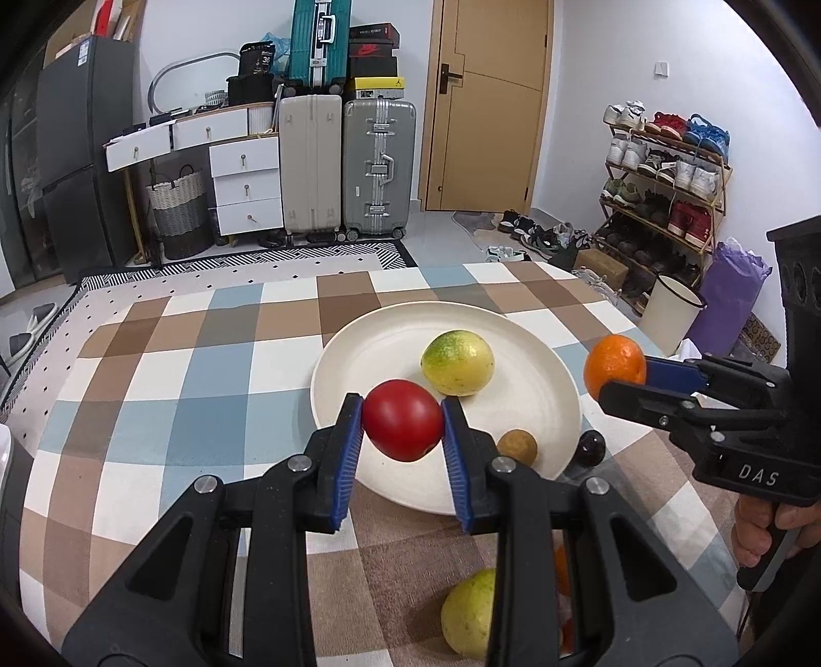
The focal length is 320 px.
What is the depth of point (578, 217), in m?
1.968
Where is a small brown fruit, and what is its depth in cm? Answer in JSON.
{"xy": [517, 448], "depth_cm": 17.3}
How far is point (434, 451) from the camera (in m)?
0.199
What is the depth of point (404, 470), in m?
0.186
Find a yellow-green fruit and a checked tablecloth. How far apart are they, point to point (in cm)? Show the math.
Yellow-green fruit: pixel (458, 362), depth: about 20.9 cm
Checked tablecloth: pixel (180, 390), depth: about 21.8 cm
Offset across the image: about 23.0 cm
Depth offset = 21.8 - 20.9 = 0.9 cm
Distance = sqrt(offset across the image^2 + depth offset^2) = sqrt(23.0^2 + 0.9^2) = 23.0 cm
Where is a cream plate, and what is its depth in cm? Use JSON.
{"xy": [534, 359], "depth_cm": 25.9}
